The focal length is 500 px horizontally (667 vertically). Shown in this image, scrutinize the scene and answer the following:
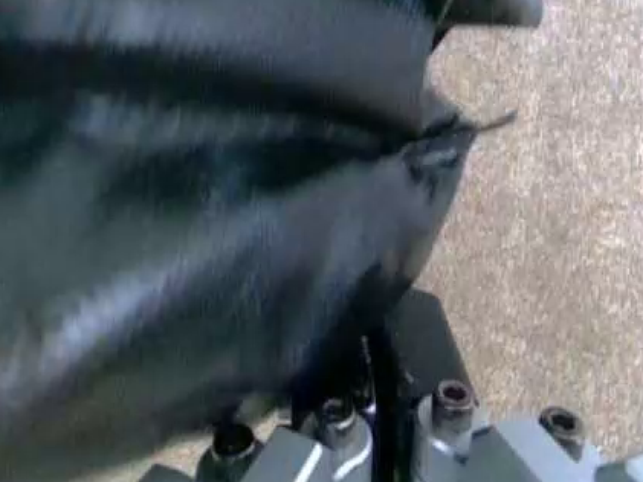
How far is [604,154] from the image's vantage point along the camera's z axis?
0.392 metres

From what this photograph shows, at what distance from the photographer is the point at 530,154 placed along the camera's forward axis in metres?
0.389

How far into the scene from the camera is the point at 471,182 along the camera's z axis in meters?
0.380

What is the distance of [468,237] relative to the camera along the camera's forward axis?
1.209 ft

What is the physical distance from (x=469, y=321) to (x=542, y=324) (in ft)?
0.172

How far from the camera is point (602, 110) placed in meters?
0.402

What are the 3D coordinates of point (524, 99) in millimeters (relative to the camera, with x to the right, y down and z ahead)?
(161, -83, 401)

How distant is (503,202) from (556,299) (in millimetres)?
65

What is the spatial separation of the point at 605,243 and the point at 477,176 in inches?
3.96

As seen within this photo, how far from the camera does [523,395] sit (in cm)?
33.9

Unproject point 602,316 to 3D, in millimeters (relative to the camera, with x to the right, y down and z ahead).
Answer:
(201, 41, 357)

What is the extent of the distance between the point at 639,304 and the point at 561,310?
0.058m

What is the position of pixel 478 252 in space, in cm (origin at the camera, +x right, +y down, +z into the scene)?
(11.5, 0.7, 36.6)

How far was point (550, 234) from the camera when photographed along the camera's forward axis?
37.2 cm

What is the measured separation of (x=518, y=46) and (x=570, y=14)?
0.173 ft

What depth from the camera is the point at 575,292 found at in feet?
1.186

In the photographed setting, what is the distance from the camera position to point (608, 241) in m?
0.373

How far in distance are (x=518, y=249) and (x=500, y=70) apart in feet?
0.372
